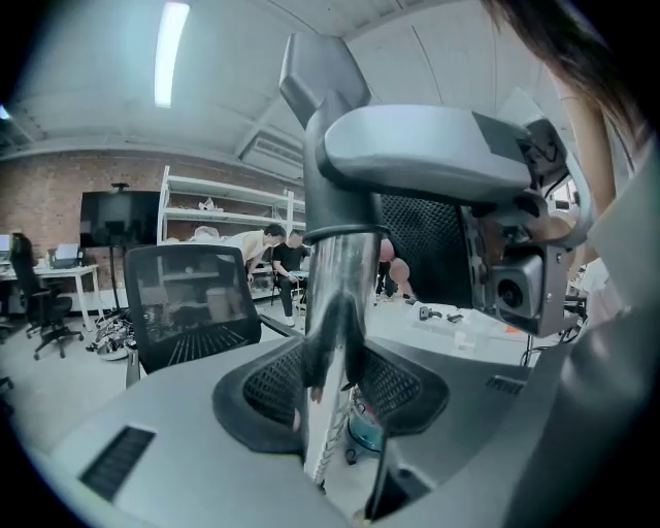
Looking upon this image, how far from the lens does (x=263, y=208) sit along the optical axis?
3193mm

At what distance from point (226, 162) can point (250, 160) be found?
1.576ft

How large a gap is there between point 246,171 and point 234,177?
32.6 centimetres

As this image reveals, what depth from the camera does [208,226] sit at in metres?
2.398

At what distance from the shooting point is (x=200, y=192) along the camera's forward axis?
2.105 meters

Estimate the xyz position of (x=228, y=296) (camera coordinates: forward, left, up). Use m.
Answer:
(0.615, 0.445, -0.152)

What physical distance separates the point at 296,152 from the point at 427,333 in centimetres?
355.5

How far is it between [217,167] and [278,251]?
2179 mm

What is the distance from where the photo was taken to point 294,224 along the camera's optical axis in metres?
3.097

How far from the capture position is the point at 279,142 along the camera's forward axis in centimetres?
240.8

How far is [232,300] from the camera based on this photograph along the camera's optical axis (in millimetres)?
622

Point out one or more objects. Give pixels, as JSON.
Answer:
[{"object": "vacuum wand", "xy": [340, 300]}]

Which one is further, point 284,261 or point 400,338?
point 284,261

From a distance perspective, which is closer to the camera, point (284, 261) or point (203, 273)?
point (203, 273)

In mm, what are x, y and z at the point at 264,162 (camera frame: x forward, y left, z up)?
(2741, 1317, 2030)

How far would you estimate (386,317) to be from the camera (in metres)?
2.393

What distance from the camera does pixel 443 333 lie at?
3.638 feet

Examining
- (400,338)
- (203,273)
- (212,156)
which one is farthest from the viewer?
(212,156)
